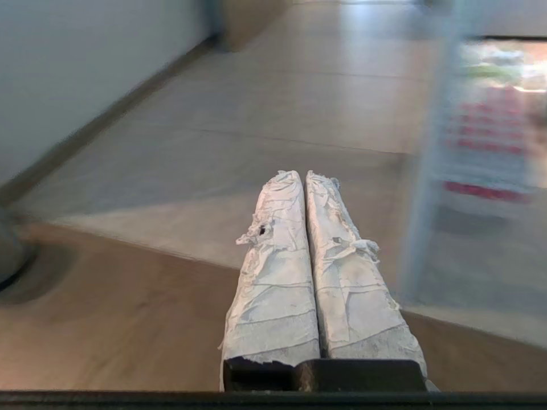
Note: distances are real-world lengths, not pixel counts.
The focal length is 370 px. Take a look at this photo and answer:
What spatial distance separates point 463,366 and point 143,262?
31.98 inches

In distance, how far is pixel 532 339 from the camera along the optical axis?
75.6 cm

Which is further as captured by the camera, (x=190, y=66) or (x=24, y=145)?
(x=190, y=66)

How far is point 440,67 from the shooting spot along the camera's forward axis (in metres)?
0.514

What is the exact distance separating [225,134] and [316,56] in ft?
2.816

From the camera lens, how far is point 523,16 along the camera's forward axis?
183.2 centimetres

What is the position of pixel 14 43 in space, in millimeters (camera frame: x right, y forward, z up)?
(-847, 1188, 528)

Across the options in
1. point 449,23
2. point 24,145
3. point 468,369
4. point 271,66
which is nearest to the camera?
point 449,23

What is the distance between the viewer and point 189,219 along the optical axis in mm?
1135

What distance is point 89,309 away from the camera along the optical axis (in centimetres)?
92.2

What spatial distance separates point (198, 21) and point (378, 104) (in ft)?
3.847

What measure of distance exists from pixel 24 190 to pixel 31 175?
0.192ft

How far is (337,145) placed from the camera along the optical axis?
1379 mm

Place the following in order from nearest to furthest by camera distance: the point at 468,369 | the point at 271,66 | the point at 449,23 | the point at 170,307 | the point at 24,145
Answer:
the point at 449,23, the point at 468,369, the point at 170,307, the point at 24,145, the point at 271,66

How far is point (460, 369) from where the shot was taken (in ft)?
2.372

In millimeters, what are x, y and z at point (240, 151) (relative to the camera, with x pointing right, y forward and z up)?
(-124, 1392, 202)

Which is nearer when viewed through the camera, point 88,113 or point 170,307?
point 170,307

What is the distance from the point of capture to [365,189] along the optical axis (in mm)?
1187

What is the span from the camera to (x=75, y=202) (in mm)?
1245

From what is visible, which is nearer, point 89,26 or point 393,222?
point 393,222

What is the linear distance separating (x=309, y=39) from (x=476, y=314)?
1.891 meters

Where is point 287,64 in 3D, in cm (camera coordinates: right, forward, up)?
(7.4, 196.8, 74.9)

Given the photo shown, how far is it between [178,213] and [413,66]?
1.414 metres
